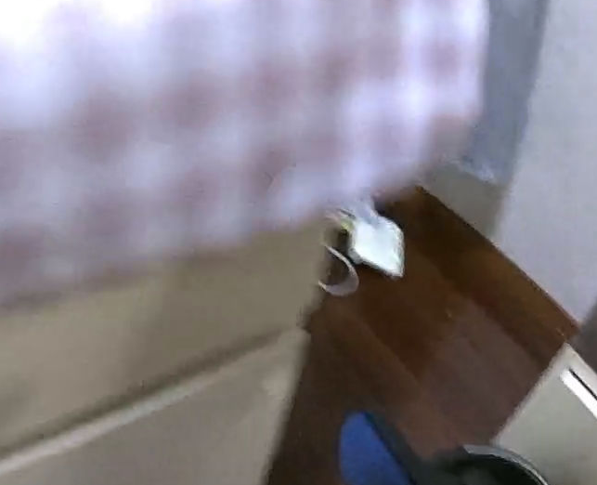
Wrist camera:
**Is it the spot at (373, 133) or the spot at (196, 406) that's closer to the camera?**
the spot at (373, 133)

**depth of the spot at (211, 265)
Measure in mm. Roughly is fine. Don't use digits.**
two hundred twenty millimetres

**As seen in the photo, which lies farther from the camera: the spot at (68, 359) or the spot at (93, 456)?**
the spot at (93, 456)

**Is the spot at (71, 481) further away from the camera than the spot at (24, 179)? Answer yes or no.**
yes

